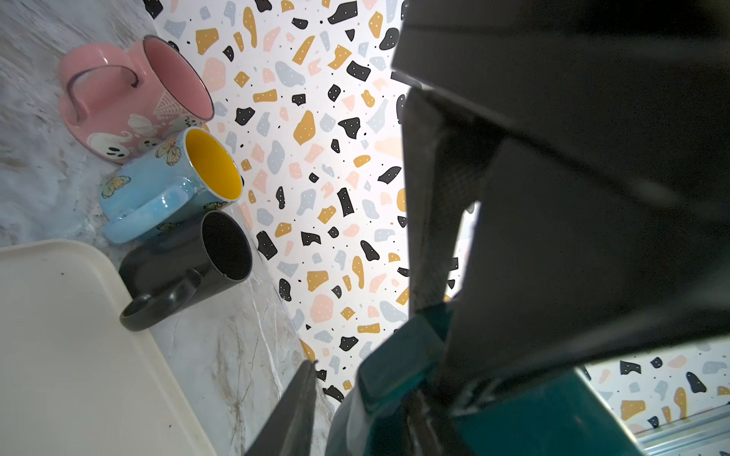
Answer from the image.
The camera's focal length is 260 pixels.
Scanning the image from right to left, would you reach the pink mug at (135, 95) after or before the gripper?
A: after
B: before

A: after

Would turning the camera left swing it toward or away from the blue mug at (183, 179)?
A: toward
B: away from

A: toward

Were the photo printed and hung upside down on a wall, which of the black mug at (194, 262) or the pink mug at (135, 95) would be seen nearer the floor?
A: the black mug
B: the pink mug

B: the pink mug

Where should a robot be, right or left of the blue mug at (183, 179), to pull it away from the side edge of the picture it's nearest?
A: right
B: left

A: right

